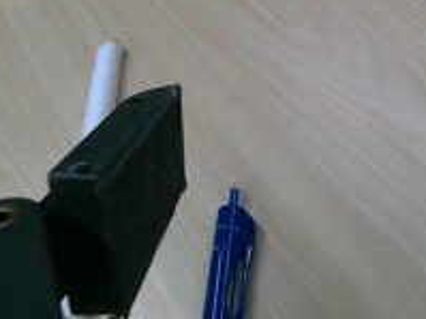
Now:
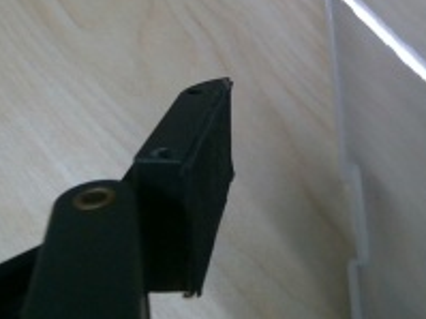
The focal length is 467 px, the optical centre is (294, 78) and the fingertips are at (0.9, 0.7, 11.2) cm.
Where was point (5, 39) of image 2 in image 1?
[239, 29]
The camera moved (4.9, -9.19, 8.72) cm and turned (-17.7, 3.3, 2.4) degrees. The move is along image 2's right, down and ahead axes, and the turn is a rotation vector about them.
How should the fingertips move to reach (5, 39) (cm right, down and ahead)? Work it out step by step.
Match in image 1: (239, 29)
Lens distortion: small
Corrected for the turn = (239, 29) rotated by (17.7, -3.3, -2.4) degrees = (200, -125)
Shift in x = 200 - 5 = 195 px
Pixels from centre = 200 - 294 = -94 px
Depth = (focal length × move right - pixels from centre × move ahead) / shift = (467 × 4.9 - (-94) × 8.72) / 195 = (2288.3 - (-819.68)) / 195 = 3107.98 / 195 = 15.9 cm
Right of the camera = (x - centre x) × depth / focal length = (5 - 294) × 15.9 / 467 = -9.8 cm
Down from the camera = (y - centre y) × depth / focal length = (39 - 78) × 15.9 / 467 = -1.3 cm
From the fingertips = (right, down, depth) - fingertips = (-9.8, -1.3, 15.9) - (0.9, 0.7, 11.2) = (-10.7, -2.0, 4.7) cm
Between the fingers? no
